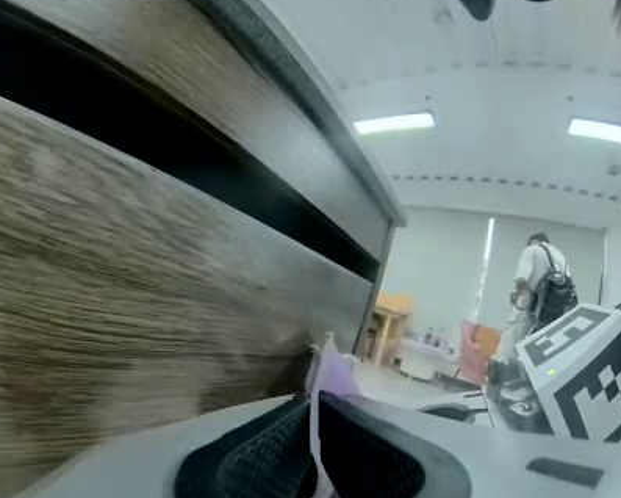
Taking depth into account, what's the distance between the cloth at (332, 378) and the surface at (236, 212) (cm)? 12.7
